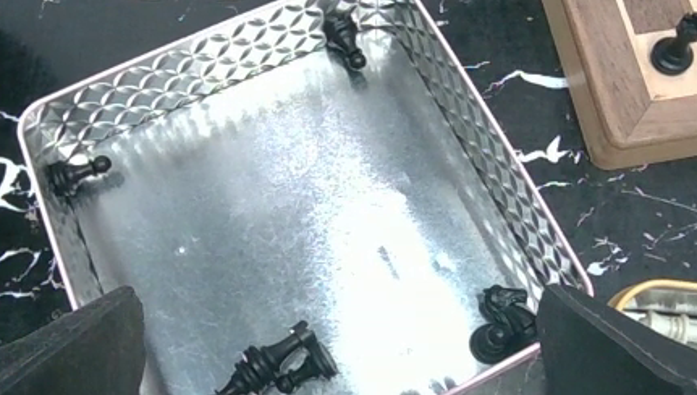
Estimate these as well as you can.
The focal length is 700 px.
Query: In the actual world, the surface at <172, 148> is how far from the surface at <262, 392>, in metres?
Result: roughly 0.118 metres
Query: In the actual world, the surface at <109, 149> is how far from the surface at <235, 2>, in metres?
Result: roughly 0.098 metres
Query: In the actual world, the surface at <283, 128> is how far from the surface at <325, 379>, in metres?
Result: roughly 0.115 metres
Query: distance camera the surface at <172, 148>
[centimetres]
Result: roughly 32.2 centimetres
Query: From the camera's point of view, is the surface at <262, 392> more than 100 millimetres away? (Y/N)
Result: Y
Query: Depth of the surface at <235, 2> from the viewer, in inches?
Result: roughly 14.0 inches
